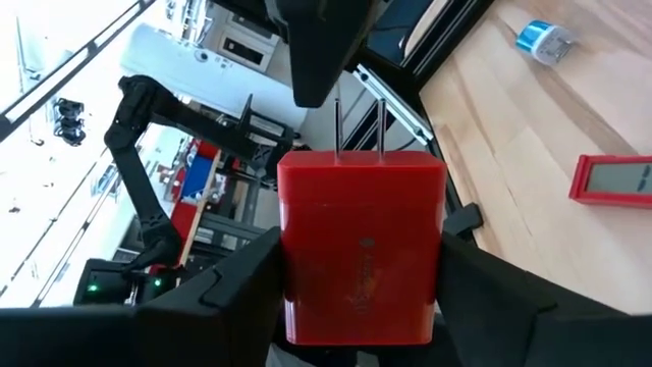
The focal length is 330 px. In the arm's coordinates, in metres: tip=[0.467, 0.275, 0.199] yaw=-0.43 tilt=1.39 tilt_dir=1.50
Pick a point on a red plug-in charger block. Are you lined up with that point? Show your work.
Red plug-in charger block: at (362, 255)
Spot straight below the gripper: right of the picture
Error right in the picture: about 0.009 m (measured in the arm's xy plane; from this camera angle, the point appears left of the landing spot)
Error up in the picture: about -0.013 m
Picture right, in the arm's axes = (cos(yaw), sin(yaw)) = (cos(-0.43), sin(-0.43)) = (0.909, -0.417)
Picture up, in the arm's axes = (-sin(yaw), cos(yaw)) = (0.417, 0.909)
Move = error right * picture right + error up * picture up = 0.009 * (0.909, -0.417) + (-0.013) * (0.417, 0.909) = (0.003, -0.016) m
New position = tip + move = (0.467, 0.275) + (0.003, -0.016) = (0.470, 0.259) m
Distance to move = sqrt(0.003^2 + (-0.016)^2) = 0.016 m
Lined up (within 0.02 m)? 0.016 < 0.02, so yes
